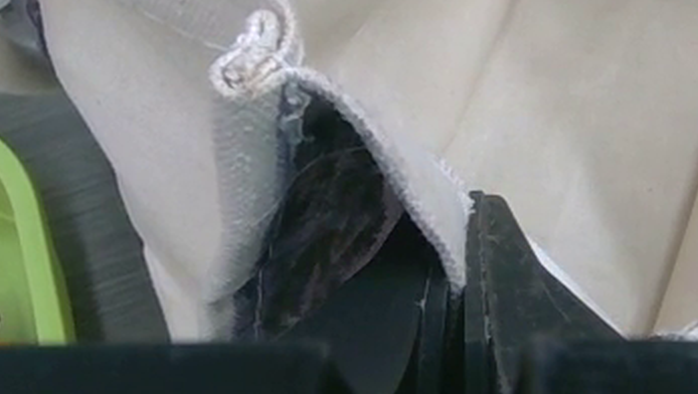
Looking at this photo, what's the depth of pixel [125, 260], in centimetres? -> I'd say 39.4 centimeters.
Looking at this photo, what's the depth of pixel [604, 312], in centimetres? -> I'd say 35.6 centimeters.
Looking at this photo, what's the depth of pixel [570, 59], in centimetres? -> I'd say 39.6 centimeters.
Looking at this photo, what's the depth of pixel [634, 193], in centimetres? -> I'd say 37.3 centimeters.
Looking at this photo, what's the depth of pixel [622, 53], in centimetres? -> I'd say 39.4 centimeters.
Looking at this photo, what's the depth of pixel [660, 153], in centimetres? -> I'd say 37.6 centimeters.
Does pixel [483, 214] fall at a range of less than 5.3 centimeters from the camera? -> nope
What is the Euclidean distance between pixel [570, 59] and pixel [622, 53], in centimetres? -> It comes to 2.5 centimeters.
